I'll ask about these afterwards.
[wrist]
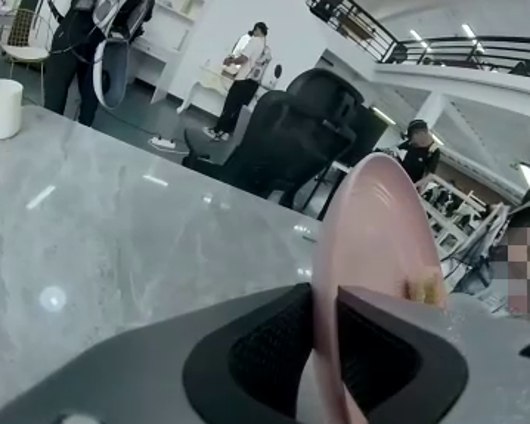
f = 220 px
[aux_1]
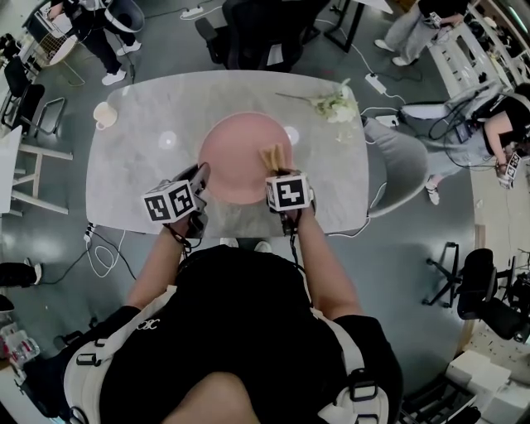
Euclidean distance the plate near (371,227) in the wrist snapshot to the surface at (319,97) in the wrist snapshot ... 68.0 cm.
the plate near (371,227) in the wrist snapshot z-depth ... 15.3 cm.
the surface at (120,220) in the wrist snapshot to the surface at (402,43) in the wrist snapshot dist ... 589.1 cm.
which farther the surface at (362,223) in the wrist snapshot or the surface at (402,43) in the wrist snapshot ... The surface at (402,43) in the wrist snapshot.
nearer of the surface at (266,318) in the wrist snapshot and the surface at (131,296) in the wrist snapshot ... The surface at (266,318) in the wrist snapshot.
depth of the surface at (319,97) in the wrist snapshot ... 68.5 cm.
